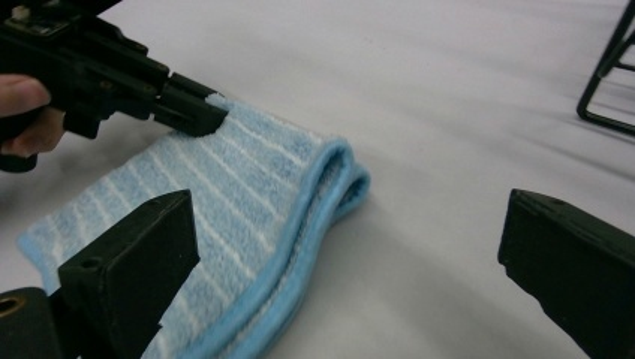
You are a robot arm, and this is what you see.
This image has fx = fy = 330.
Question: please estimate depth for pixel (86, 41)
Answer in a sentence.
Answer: Its depth is about 0.191 metres.

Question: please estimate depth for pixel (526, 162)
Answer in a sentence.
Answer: Its depth is about 0.160 metres.

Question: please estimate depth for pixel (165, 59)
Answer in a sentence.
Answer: Its depth is about 0.316 metres.

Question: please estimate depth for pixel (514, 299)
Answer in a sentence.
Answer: Its depth is about 0.127 metres.

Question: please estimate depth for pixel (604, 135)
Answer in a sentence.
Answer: Its depth is about 0.158 metres.

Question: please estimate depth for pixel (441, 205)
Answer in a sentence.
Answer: Its depth is about 0.158 metres.

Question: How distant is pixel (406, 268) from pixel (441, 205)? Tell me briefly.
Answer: Around 0.036 metres, point to point.

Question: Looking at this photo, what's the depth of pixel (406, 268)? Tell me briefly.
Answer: About 0.144 metres.

